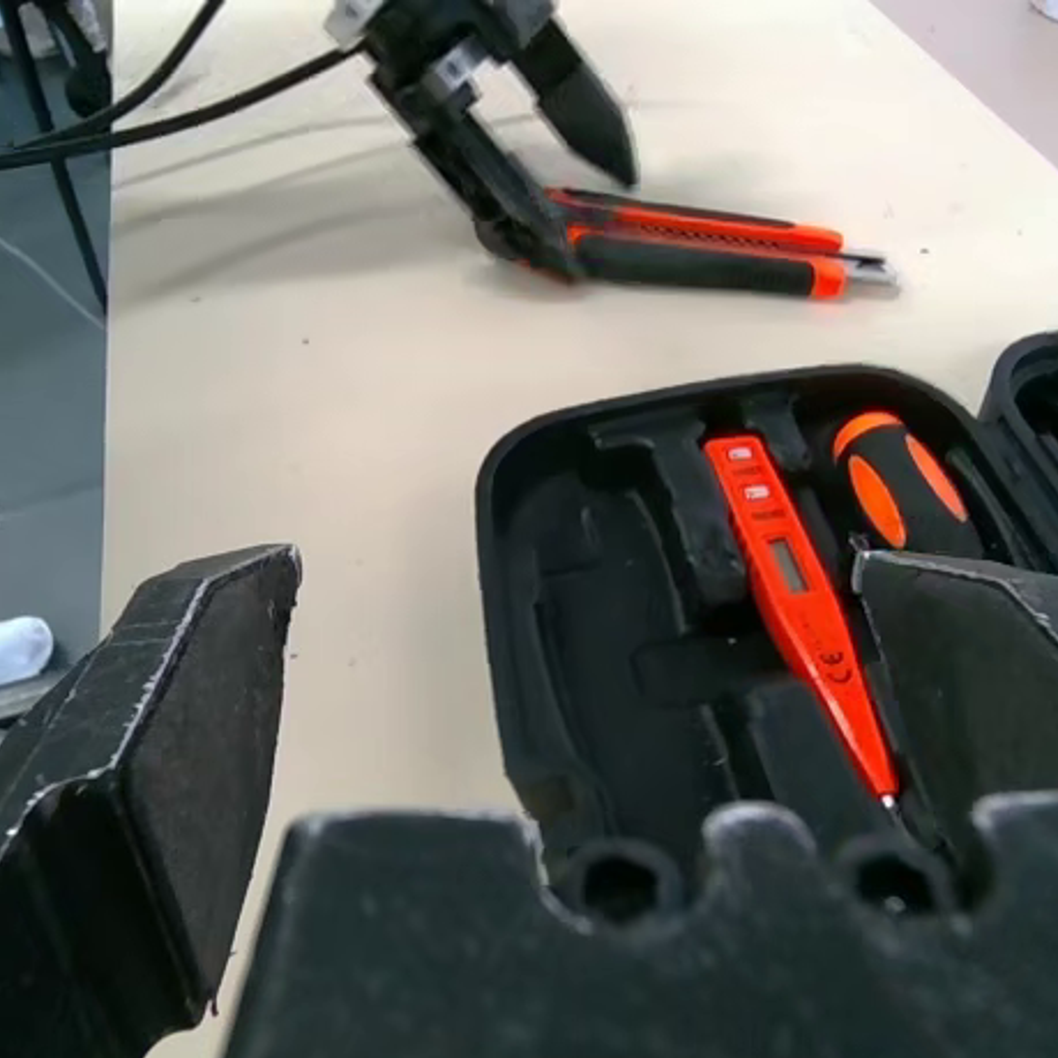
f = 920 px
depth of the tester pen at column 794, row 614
Around 21.4 cm.

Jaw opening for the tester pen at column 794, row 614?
Around 1.9 cm, I'd say.

